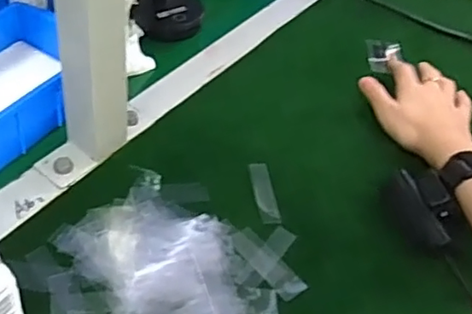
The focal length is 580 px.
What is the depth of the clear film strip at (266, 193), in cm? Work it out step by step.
Edges: (255, 163), (272, 223)
Real span: about 5.3 cm
Span in the image = sqrt((272 - 255)^2 + (223 - 163)^2) = 62 px
Distance from the camera = focal length * real span / span in the image = 580 * 5.3 / 62 = 49.6 cm
